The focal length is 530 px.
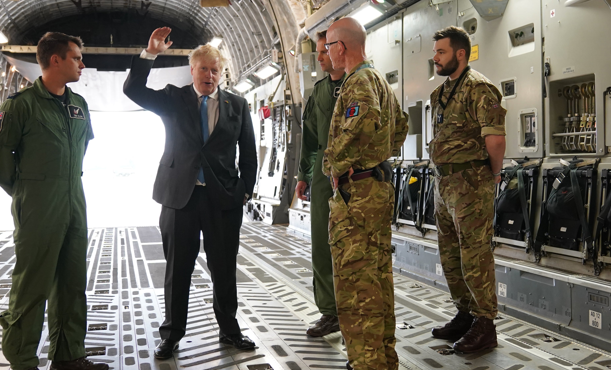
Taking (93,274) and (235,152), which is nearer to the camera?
(235,152)

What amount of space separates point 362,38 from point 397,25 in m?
4.47

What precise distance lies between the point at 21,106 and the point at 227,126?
129 centimetres

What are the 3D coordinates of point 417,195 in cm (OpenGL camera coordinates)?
(134, -12, -647)

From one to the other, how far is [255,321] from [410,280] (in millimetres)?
2320

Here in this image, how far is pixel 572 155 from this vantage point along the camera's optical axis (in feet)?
14.9

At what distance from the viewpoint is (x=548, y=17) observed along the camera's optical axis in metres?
4.75

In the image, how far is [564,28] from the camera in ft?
15.0

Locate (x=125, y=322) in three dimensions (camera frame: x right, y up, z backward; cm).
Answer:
(-147, -112, -432)

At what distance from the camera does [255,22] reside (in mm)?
12668

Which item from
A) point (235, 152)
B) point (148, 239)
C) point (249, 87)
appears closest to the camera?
point (235, 152)

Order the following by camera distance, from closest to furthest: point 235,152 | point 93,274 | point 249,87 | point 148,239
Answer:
point 235,152
point 93,274
point 148,239
point 249,87

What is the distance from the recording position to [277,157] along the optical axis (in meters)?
12.1

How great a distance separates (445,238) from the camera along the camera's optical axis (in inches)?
156

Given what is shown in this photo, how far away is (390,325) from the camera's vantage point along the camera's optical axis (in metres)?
3.12

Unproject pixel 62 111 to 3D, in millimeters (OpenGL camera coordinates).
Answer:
(-1469, 446, -3152)

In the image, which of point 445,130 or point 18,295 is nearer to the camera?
point 18,295

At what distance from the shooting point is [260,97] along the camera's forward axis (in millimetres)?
14155

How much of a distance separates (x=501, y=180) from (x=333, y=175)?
232 cm

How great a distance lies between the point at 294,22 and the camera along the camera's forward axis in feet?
34.7

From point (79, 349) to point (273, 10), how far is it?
8.97 metres

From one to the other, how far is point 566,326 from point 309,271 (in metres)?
3.04

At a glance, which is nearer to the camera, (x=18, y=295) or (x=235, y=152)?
(x=18, y=295)
